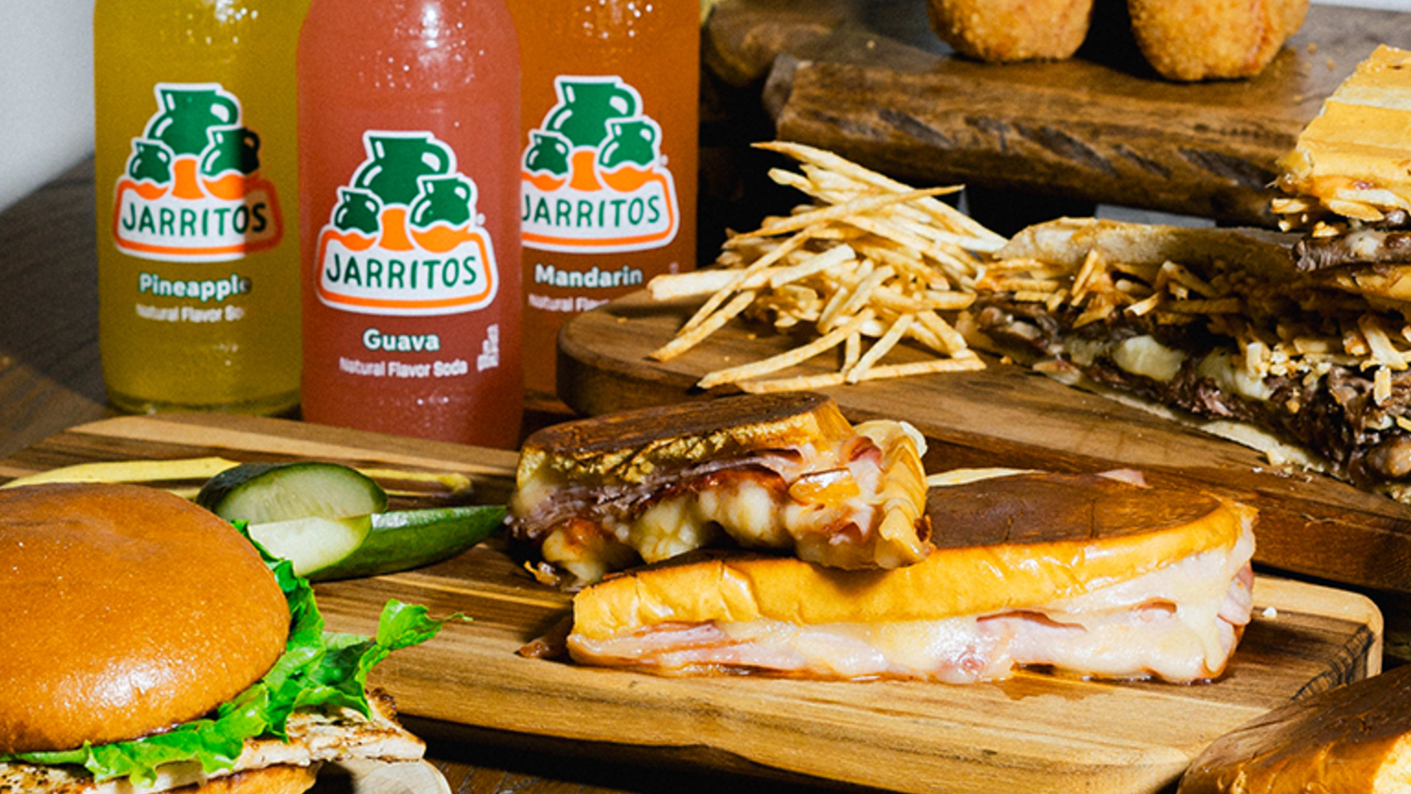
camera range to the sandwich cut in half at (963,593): 80.2 cm
